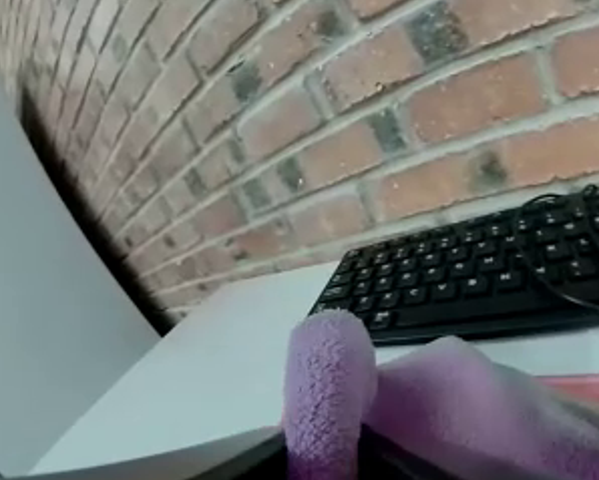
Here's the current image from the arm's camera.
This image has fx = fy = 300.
Operator: In three-dimensional space, how far apart are the point at [189, 19] and the cloth @ [326, 416]?
Robot: ~40.2 centimeters
Operator: How far from the camera would you say the cloth @ [326, 416] is?
Robot: ~8.2 centimeters
Operator: What's the depth of the point at [328, 264] in this frame?
Robot: ~36.7 centimeters
Operator: I need to know which is nearer the camera, the point at [557, 286] or the point at [441, 304].
Robot: the point at [557, 286]
